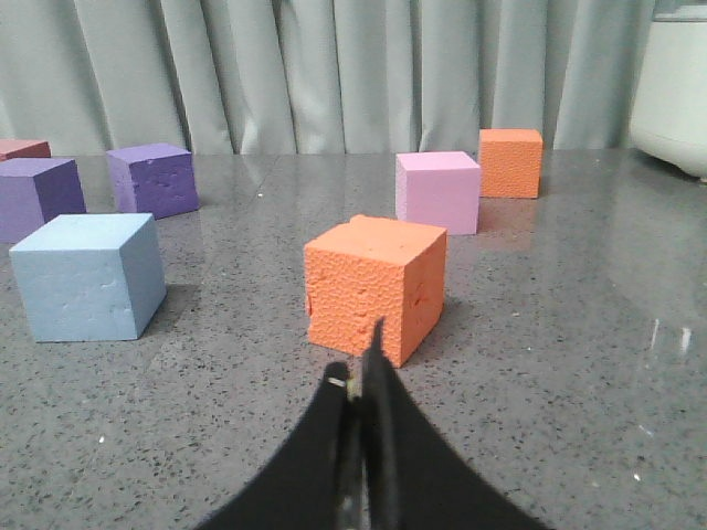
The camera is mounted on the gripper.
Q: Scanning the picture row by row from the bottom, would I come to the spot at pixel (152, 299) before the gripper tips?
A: no
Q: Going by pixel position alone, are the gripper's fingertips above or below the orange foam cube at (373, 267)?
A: below
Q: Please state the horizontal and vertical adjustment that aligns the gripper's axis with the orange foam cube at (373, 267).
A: right 0.8 centimeters / down 3.2 centimeters
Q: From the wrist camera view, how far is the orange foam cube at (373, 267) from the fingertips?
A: approximately 15.9 centimeters
